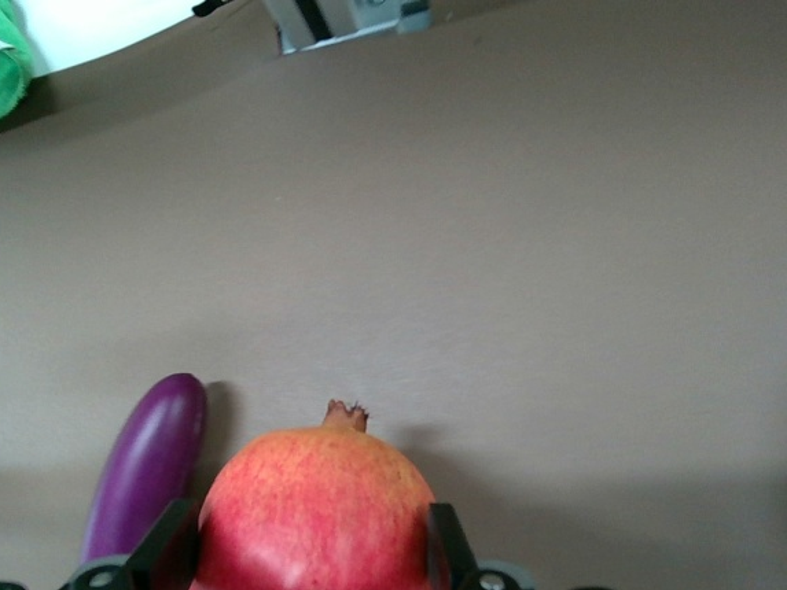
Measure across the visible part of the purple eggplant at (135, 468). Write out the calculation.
True size ~ 3.8 cm
Opposite edges: (109, 458), (185, 488)
Size in the image = sqrt((185 - 109)**2 + (488 - 458)**2) = 82 px
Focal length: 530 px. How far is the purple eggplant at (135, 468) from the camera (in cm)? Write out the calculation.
Depth = focal length * true size / size in the image = 530 * 3.8 / 82 = 24.6 cm
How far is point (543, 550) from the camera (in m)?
0.212
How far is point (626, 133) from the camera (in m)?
0.237
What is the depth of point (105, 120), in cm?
33.6
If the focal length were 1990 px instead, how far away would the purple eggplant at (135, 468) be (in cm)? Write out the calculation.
Depth = focal length * true size / size in the image = 1990 * 3.8 / 82 = 92.2 cm
